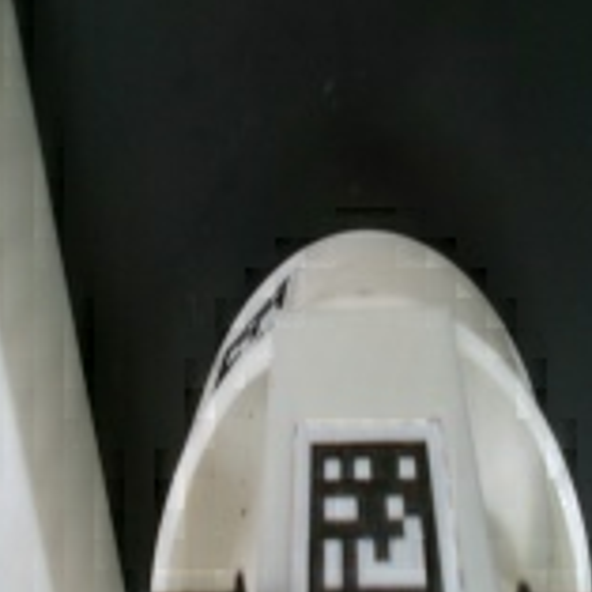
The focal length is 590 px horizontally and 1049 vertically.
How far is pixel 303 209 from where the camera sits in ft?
0.496

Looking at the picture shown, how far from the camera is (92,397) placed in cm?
16.5

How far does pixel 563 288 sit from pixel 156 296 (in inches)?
4.14

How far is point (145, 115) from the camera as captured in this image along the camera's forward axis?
15.2 centimetres

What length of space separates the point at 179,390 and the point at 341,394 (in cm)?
8.0

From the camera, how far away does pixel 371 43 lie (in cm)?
14.3

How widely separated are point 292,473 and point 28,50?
10.4 centimetres

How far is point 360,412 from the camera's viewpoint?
0.296ft

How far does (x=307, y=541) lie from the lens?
8.0 centimetres

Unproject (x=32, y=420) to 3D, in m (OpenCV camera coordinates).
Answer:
(-0.060, 0.016, 0.141)

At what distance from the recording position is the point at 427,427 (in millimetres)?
88

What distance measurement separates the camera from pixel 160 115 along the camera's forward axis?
0.496 ft

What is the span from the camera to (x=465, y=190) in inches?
5.75

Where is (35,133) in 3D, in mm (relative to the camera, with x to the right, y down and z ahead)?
(-64, -23, 154)

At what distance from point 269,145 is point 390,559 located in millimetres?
85

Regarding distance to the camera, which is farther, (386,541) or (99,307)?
(99,307)

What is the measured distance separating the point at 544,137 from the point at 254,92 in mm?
71

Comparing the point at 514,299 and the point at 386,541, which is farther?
the point at 514,299

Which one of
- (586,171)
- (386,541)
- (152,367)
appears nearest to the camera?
(386,541)

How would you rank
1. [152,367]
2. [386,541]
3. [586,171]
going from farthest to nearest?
1. [152,367]
2. [586,171]
3. [386,541]

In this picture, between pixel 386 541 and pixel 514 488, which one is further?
pixel 514 488

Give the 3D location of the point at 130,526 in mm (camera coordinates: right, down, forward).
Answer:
(-46, 36, 171)

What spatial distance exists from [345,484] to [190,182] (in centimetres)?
8.3
